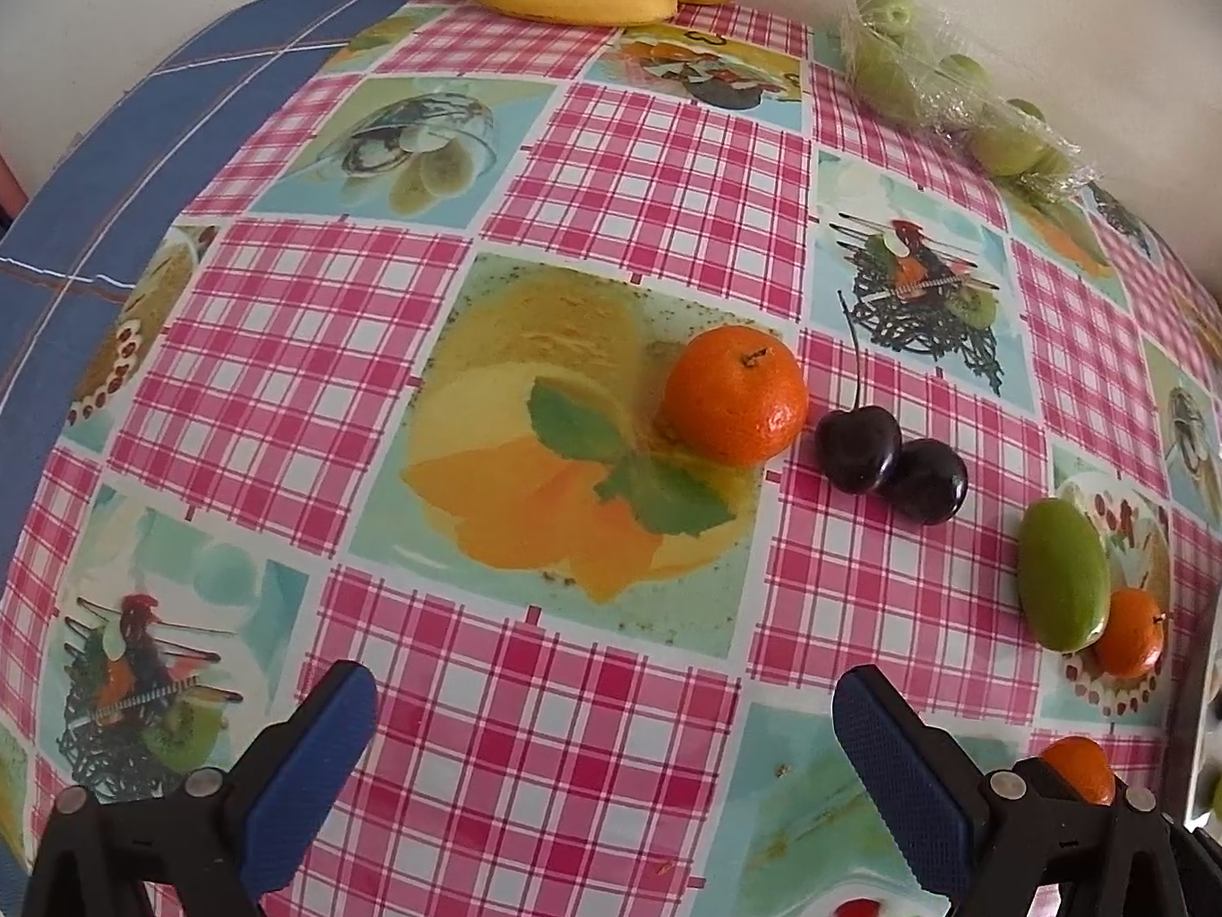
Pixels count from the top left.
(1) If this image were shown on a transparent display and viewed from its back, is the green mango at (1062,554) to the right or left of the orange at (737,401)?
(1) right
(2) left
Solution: 2
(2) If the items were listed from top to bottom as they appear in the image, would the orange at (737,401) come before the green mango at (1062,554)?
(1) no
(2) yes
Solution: 2
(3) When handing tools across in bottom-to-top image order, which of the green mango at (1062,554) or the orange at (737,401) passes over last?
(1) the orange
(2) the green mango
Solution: 1
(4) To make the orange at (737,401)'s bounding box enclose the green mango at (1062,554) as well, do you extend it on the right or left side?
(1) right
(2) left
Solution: 1
